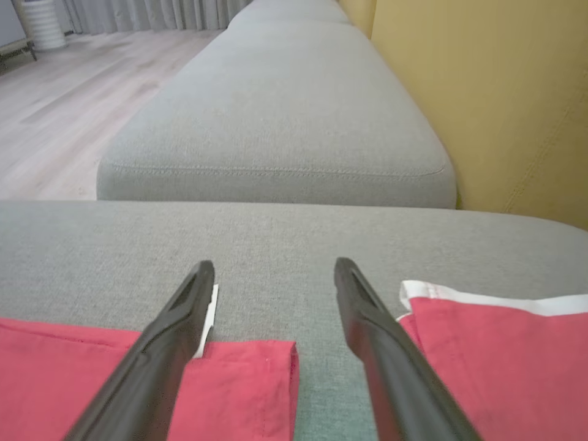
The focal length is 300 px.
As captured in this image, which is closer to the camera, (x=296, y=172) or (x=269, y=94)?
(x=296, y=172)

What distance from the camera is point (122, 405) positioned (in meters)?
0.056

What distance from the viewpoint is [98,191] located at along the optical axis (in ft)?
1.453

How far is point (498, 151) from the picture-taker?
1.370 feet

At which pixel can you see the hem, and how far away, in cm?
(252, 361), 15.7 cm

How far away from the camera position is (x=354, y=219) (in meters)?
0.295

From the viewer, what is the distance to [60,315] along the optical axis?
0.178 metres

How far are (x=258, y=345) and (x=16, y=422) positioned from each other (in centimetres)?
12.3

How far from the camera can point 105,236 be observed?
0.248 metres

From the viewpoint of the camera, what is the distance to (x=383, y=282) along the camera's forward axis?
0.221 m

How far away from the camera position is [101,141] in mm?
1195

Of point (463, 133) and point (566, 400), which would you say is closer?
point (566, 400)

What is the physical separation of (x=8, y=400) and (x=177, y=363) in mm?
138

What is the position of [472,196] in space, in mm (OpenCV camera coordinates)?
(260, -34, 461)

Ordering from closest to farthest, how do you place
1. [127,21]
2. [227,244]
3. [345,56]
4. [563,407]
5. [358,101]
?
1. [563,407]
2. [227,244]
3. [358,101]
4. [345,56]
5. [127,21]

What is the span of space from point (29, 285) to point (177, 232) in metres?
0.113

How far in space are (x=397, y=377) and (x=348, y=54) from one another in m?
0.856

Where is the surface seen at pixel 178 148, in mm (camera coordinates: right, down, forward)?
(-168, -105, 434)
